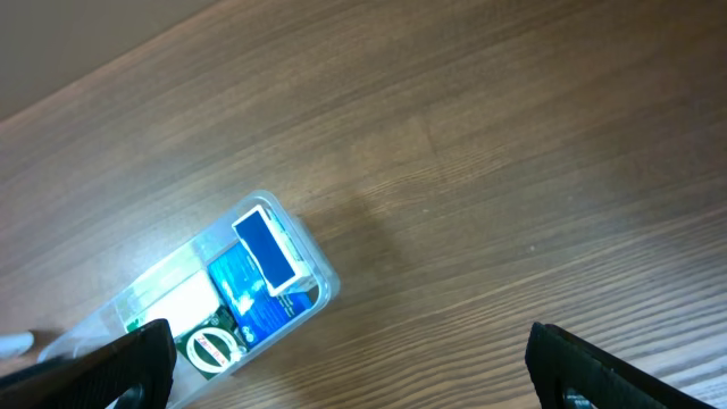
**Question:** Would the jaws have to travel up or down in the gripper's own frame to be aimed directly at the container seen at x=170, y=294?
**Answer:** The gripper should go down.

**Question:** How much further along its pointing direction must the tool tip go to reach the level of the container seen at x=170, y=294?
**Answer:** 28.1 cm more.

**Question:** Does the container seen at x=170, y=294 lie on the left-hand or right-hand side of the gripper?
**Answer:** Left, that's it.

